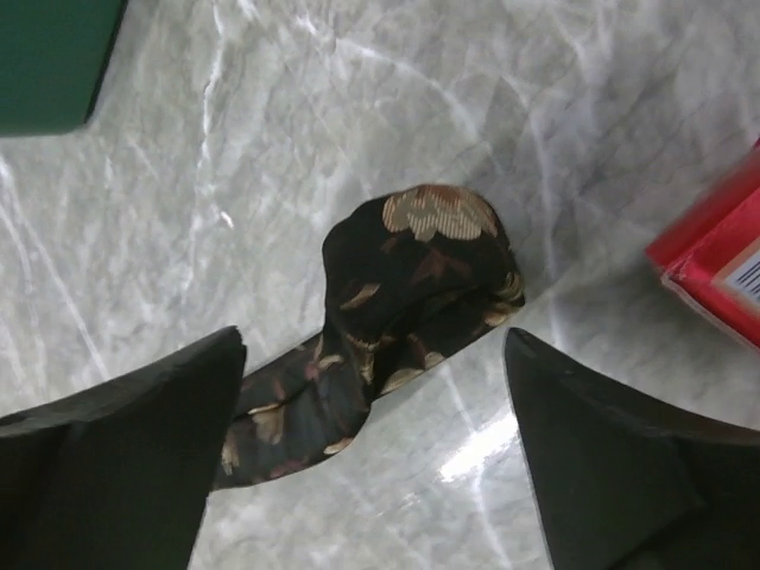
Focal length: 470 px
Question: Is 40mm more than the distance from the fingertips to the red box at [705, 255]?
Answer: No.

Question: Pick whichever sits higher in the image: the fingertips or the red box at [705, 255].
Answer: The red box at [705, 255].

